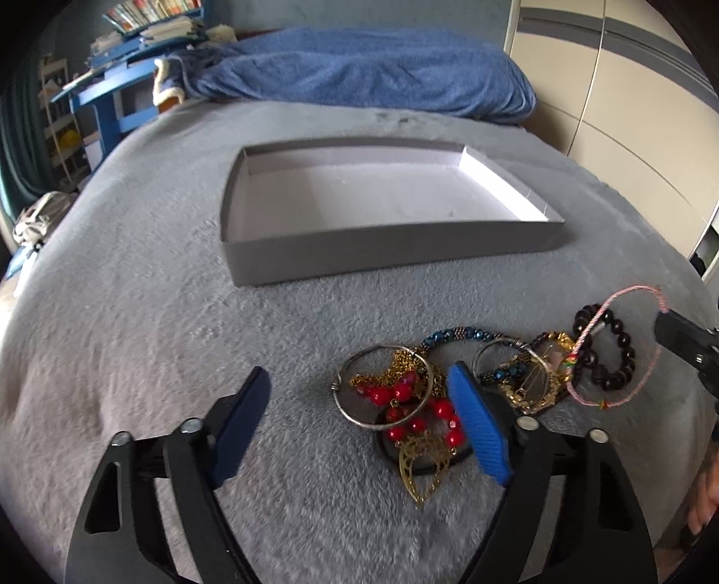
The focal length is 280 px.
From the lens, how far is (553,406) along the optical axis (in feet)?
0.40

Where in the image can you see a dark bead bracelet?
(615, 350)

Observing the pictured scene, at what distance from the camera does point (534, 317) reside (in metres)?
0.17

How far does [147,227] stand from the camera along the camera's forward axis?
198 millimetres

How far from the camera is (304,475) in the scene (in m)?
0.10

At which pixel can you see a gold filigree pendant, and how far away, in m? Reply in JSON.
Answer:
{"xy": [422, 471], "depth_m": 0.101}

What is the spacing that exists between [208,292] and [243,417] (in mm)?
107

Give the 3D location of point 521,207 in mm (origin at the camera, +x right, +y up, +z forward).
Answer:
(179, 98, 257)

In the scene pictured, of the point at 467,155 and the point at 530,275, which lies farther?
the point at 467,155

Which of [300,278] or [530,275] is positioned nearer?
[300,278]

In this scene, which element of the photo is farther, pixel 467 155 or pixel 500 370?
pixel 467 155

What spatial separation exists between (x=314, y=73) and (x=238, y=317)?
889mm

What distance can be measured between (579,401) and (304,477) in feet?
0.53

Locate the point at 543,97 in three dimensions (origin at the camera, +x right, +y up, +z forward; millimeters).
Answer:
(1111, 1201, 1055)

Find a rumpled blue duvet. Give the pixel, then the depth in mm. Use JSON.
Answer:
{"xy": [359, 72], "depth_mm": 668}

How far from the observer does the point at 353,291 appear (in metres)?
0.17

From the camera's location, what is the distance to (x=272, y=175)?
0.27 meters

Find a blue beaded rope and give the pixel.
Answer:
[458, 334]

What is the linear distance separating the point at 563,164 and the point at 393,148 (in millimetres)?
630

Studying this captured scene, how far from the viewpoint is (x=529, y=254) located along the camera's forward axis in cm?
22.0

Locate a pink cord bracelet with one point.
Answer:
(629, 391)

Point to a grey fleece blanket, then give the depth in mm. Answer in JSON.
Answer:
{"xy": [135, 314], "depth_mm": 139}

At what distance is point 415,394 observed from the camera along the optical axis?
124mm
